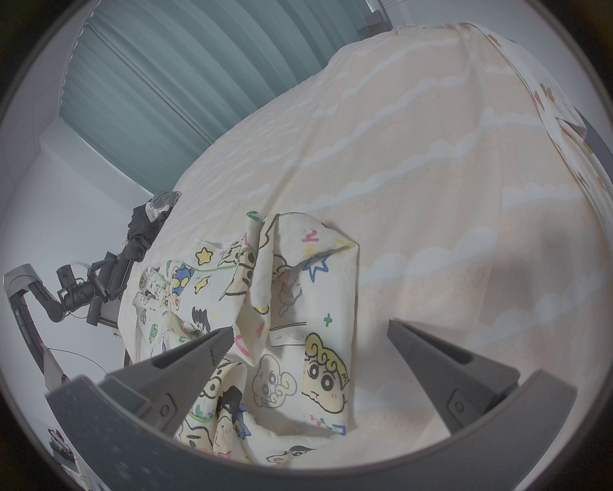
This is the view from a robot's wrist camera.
The spot at pixel x=377, y=167 sits 125mm from the camera.
Of the spot at pixel x=178, y=319 and the spot at pixel x=317, y=395, the camera is farther from the spot at pixel x=178, y=319.
Seen from the camera, the spot at pixel x=305, y=148 lies at a depth of 191mm.
In the depth comparison of the spot at pixel x=311, y=153 and the spot at pixel x=166, y=277, the closer one is the spot at pixel x=311, y=153.
The camera sees the spot at pixel x=270, y=343 at a depth of 120mm.
